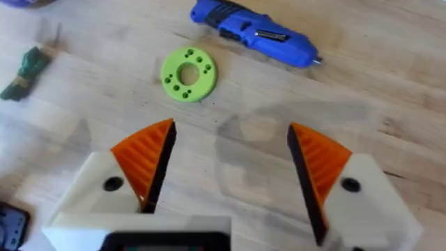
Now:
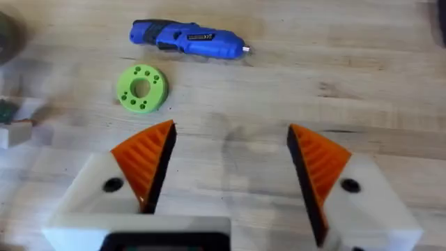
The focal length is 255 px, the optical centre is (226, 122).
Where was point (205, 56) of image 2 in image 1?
[267, 56]
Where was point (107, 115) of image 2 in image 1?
[145, 93]
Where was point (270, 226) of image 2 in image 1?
[289, 250]
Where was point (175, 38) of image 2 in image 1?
[241, 29]
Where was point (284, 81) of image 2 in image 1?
[346, 106]
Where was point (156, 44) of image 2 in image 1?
[218, 29]
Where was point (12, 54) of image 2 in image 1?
out of view
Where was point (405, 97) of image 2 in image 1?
out of view
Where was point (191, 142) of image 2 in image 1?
[228, 145]
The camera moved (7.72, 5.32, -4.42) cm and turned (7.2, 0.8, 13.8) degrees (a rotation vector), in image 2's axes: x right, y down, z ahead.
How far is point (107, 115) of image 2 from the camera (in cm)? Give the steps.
Match in image 1: (145, 93)
Lens distortion: small
Without the rotation = (145, 93) rotated by (-7.2, -0.8, -13.8) degrees = (140, 145)
Parallax in x = 140 − 107 = 33 px
Pixels from centre = 140 − 226 = -86 px
Depth = (focal length × move right − pixels from centre × move ahead) ÷ parallax = (255 × 7.72 − (-86) × (-4.42)) ÷ 33 = (1968.6 − 380.12) ÷ 33 = 1588.48 ÷ 33 = 48.1 cm
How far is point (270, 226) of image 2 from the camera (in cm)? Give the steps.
Match in image 1: (289, 250)
Lens distortion: small
Without the rotation = (289, 250) rotated by (-7.2, -0.8, -13.8) degrees = (324, 272)
Parallax in x = 324 − 270 = 54 px
Pixels from centre = 324 − 226 = 98 px
Depth = (focal length × move right − pixels from centre × move ahead) ÷ parallax = (255 × 7.72 − 98 × (-4.42)) ÷ 54 = (1968.6 − (-433.16)) ÷ 54 = 2401.76 ÷ 54 = 44.5 cm
